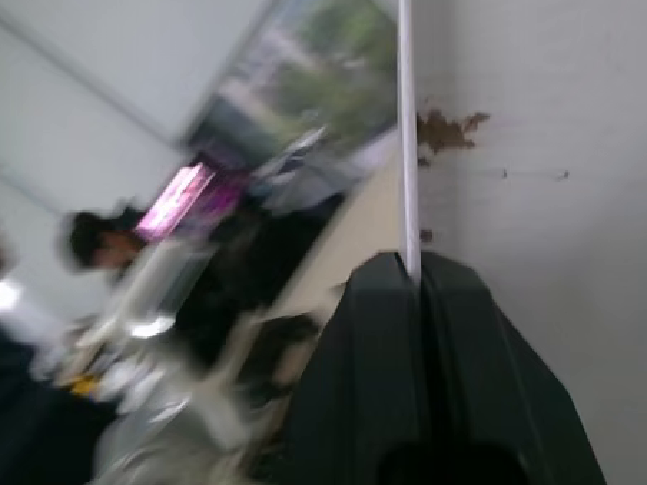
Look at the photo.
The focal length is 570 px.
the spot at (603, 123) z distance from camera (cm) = 12.4
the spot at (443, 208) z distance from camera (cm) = 12.4
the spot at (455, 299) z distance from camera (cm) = 7.4
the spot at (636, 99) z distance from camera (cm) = 12.5
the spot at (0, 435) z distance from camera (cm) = 91.4
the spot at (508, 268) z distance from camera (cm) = 12.0
